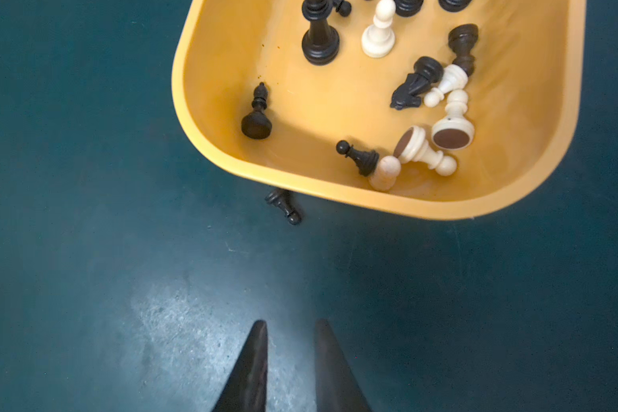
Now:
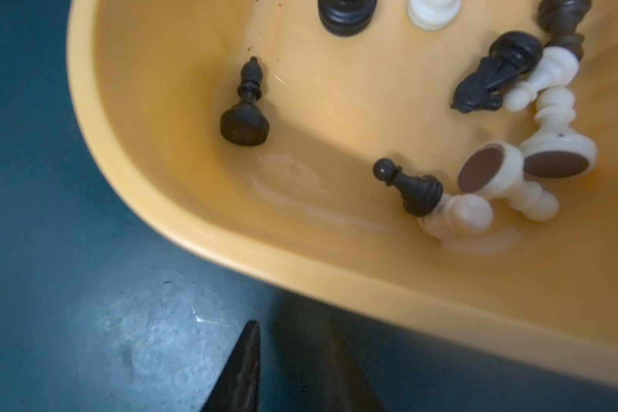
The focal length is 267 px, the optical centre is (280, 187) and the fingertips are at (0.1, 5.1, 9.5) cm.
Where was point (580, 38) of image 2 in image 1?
[472, 58]
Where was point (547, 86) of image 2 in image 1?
[450, 90]
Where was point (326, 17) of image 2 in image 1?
[307, 54]
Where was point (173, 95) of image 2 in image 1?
[215, 108]
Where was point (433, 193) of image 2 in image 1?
[371, 159]
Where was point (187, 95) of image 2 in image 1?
[222, 108]
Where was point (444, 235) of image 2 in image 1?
[384, 187]
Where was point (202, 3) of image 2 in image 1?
[227, 51]
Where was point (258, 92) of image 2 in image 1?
[265, 104]
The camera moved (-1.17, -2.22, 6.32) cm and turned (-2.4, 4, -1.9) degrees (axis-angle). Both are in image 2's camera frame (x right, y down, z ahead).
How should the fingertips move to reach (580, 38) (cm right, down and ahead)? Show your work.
Same point in image 1: (472, 58)
Lens distortion: small
With the camera's turn undone = (472, 58) rotated by (2.4, -4, 1.9) degrees = (453, 56)
Shift in x = 453 - 580 = -127 px
Pixels from centre = 453 - 280 = 173 px
Depth = (focal length · move right - pixels from centre · move ahead) / shift = (267 · (-1.17) - 173 · 6.32) / (-127) = (-312.39 - 1093.36) / (-127) = -1405.75 / (-127) = 11.1 cm
Right of the camera ≈ 12.5 cm
Down from the camera ≈ -5.8 cm
From the fingertips = (right, down, depth) - fingertips = (12.5, -5.8, 11.1) - (0.1, 5.1, 9.5) = (12.4, -10.9, 1.6) cm
Between the fingers? no
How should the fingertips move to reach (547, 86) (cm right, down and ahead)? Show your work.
Same point in image 1: (450, 90)
Lens distortion: small
With the camera's turn undone = (450, 90) rotated by (2.4, -4, 1.9) degrees = (430, 87)
Shift in x = 430 - 547 = -117 px
Pixels from centre = 430 - 280 = 150 px
Depth = (focal length · move right - pixels from centre · move ahead) / shift = (267 · (-1.17) - 150 · 6.32) / (-117) = (-312.39 - 948) / (-117) = -1260.39 / (-117) = 10.8 cm
Right of the camera ≈ 10.8 cm
Down from the camera ≈ -3.8 cm
From the fingertips = (right, down, depth) - fingertips = (10.8, -3.8, 10.8) - (0.1, 5.1, 9.5) = (10.7, -8.9, 1.3) cm
Between the fingers? no
